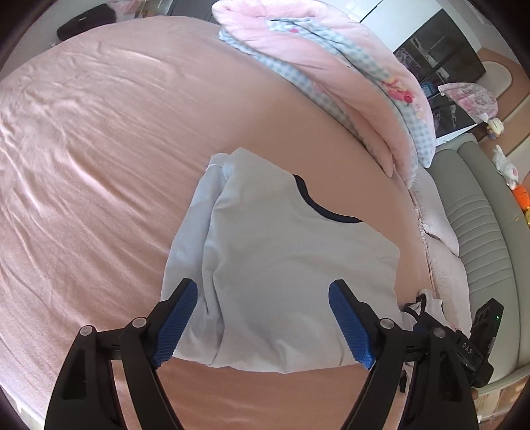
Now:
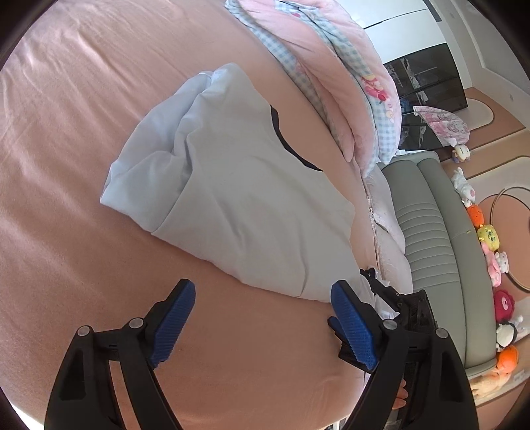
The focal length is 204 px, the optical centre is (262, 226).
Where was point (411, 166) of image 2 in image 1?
[452, 156]
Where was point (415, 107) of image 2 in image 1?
[439, 87]
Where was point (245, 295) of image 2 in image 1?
[287, 378]
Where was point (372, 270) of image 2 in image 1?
[422, 295]
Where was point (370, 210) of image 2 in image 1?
[419, 222]
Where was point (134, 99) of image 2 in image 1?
[153, 228]
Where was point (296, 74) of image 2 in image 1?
[316, 95]
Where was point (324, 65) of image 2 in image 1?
[341, 81]
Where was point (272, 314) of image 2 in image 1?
[312, 384]
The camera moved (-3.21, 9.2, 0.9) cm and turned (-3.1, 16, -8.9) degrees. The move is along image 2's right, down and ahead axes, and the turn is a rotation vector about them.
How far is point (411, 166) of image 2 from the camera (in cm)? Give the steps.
Same point in image 1: (452, 156)
Lens distortion: too large to triangulate
Depth by eye ≈ 121.4 cm
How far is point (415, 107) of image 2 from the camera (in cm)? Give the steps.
Same point in image 1: (439, 87)
Lens distortion: too large to triangulate
Depth by eye ≈ 141.2 cm
